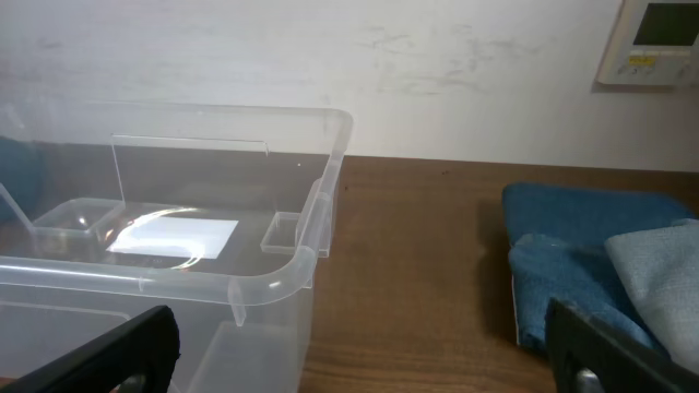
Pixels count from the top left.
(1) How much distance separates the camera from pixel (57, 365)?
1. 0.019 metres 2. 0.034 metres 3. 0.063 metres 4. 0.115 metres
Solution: 3
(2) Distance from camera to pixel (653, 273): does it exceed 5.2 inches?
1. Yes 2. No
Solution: 1
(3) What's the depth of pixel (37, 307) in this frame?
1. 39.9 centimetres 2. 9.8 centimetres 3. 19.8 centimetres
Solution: 3
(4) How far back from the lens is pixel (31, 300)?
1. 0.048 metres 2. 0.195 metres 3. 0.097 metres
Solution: 2
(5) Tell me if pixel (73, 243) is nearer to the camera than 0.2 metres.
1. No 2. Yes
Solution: 1
